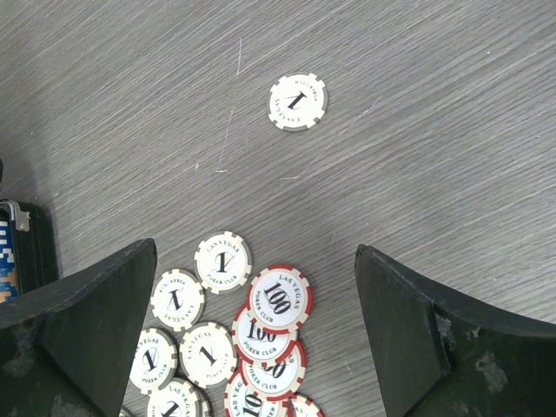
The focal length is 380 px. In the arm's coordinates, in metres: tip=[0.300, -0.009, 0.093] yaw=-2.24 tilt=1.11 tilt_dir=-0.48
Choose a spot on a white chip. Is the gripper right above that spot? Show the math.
White chip: at (177, 297)
Where the gripper would land: (303, 263)
Error right in the image ≈ -0.084 m
Error up in the image ≈ -0.021 m
Image right, in the arm's axes = (cos(yaw), sin(yaw)) = (cos(-2.24), sin(-2.24)) = (-0.620, -0.784)
Image up, in the arm's axes = (-sin(yaw), cos(yaw)) = (0.784, -0.620)
Move = error right * image right + error up * image up = -0.084 * (-0.620, -0.784) + (-0.021) * (0.784, -0.620) = (0.036, 0.079) m
New position = tip + move = (0.300, -0.009) + (0.036, 0.079) = (0.336, 0.070) m
Length of the move = sqrt(0.036^2 + 0.079^2) = 0.087 m
Lined up (within 0.02 m)? 0.087 >= 0.02, so no
